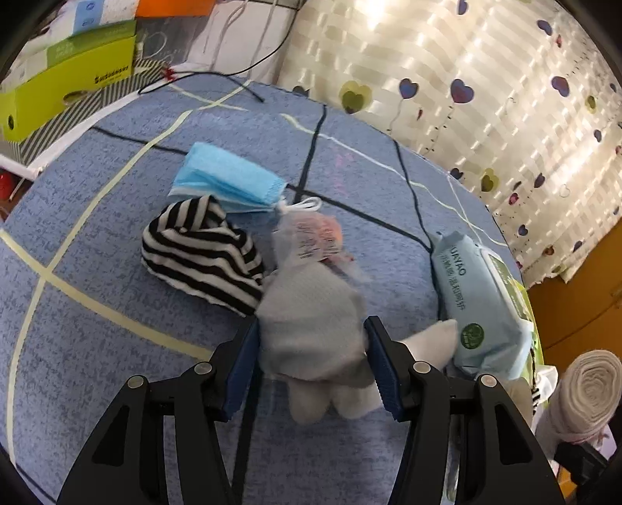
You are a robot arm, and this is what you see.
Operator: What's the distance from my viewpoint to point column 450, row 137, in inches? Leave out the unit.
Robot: 19.0
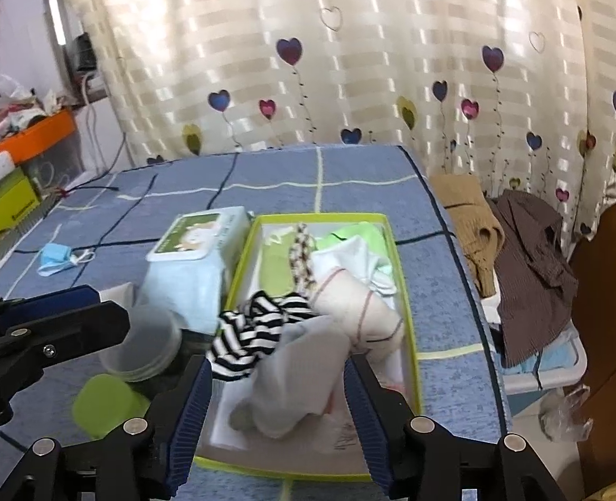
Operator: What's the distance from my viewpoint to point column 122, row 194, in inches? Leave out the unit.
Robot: 22.4
